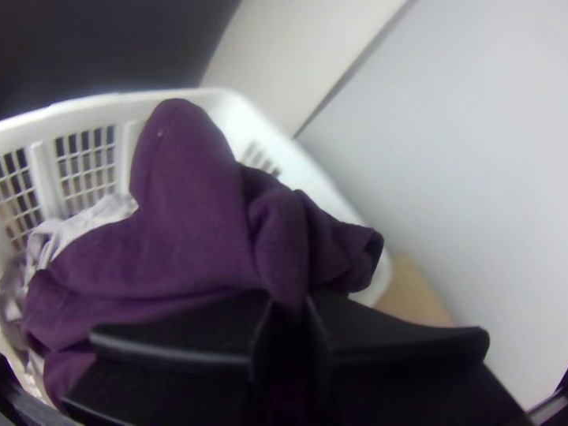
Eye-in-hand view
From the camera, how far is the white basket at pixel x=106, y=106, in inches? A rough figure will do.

12in.

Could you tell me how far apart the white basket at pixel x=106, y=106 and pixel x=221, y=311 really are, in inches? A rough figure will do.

14in.

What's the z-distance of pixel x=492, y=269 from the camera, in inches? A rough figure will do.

20in.

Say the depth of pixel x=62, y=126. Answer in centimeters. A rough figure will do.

26cm.

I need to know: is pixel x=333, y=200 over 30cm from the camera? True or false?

True.

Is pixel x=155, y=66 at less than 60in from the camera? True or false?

True.

